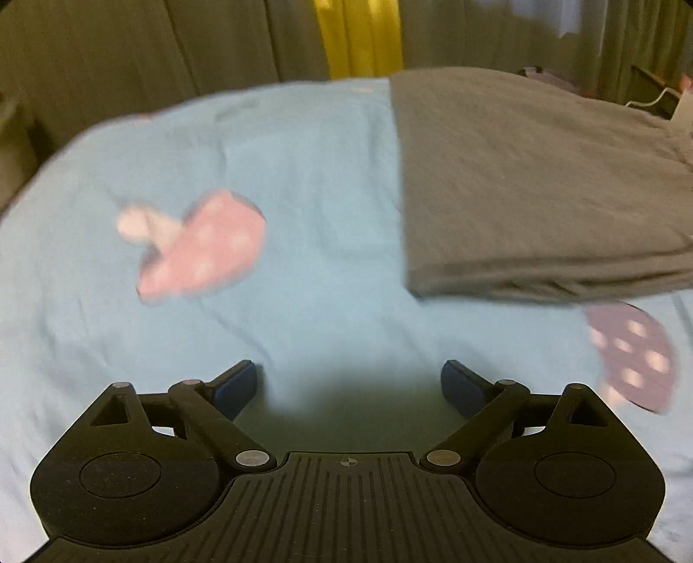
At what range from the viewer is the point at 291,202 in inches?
9.86

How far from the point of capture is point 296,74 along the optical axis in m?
0.955

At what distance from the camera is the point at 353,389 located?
0.171 metres

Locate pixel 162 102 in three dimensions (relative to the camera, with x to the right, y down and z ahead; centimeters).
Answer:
(-69.0, -69.9, 93.4)

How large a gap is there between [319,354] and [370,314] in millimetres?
39

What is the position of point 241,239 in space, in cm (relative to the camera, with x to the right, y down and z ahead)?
(-7.8, -3.7, 23.4)

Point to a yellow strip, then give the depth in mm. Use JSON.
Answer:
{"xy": [359, 34], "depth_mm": 828}

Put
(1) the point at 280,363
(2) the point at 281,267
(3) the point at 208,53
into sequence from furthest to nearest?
(3) the point at 208,53 > (2) the point at 281,267 > (1) the point at 280,363

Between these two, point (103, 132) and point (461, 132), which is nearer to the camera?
point (461, 132)

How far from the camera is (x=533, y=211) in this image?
0.173 m

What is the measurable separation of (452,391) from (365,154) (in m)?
0.220

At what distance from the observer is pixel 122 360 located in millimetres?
190

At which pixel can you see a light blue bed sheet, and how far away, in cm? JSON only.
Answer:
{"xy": [311, 217], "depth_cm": 24.1}

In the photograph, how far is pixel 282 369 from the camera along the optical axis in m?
0.179

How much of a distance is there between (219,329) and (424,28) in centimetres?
109.0

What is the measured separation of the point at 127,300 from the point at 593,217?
1.116 ft

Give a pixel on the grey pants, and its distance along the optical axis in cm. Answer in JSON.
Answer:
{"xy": [528, 181], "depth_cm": 18.8}

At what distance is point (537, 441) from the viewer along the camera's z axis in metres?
0.060

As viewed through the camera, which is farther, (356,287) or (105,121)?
(105,121)

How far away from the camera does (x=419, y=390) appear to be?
6.64 inches
